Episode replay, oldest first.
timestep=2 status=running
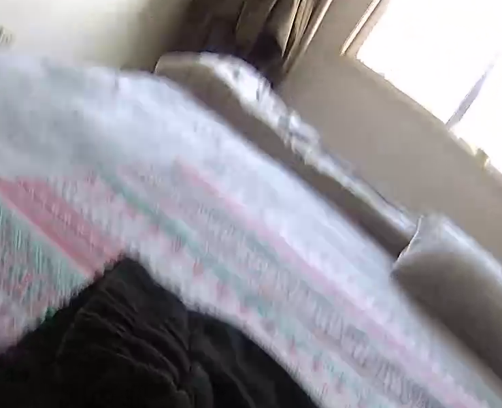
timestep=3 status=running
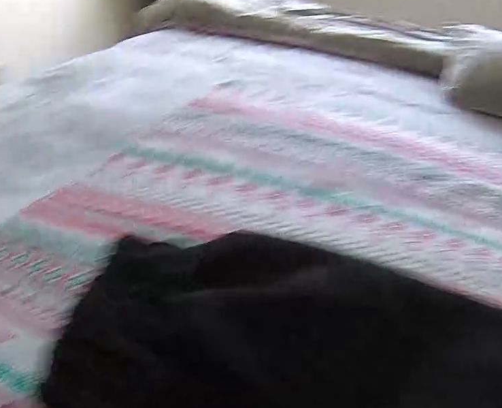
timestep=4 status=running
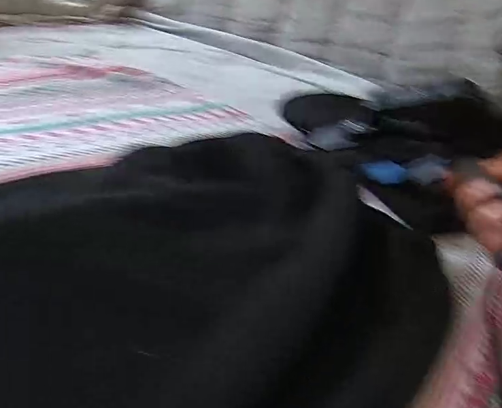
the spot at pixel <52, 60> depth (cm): 71.7
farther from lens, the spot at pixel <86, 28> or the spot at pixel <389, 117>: spot at pixel <86, 28>
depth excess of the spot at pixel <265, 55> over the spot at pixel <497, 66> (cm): 22.2
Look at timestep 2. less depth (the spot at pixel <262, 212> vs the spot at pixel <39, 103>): spot at pixel <39, 103>
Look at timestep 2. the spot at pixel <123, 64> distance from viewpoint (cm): 206.7
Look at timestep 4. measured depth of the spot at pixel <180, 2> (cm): 131.9
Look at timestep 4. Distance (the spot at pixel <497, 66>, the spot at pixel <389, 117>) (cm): 76.3
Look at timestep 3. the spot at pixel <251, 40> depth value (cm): 115.1
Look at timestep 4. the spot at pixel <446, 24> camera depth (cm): 102.1
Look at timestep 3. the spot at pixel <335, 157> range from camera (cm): 55.5
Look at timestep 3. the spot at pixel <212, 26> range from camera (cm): 119.2
